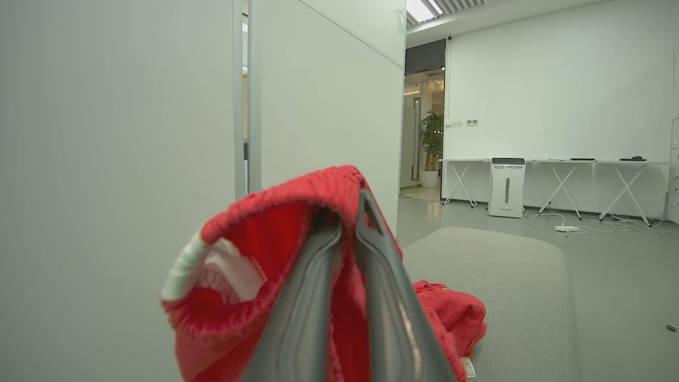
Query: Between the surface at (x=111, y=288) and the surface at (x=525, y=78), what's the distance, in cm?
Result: 388.3 centimeters
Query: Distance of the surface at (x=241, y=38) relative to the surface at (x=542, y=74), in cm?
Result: 345.4 centimeters
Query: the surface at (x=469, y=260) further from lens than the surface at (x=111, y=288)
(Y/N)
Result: Y
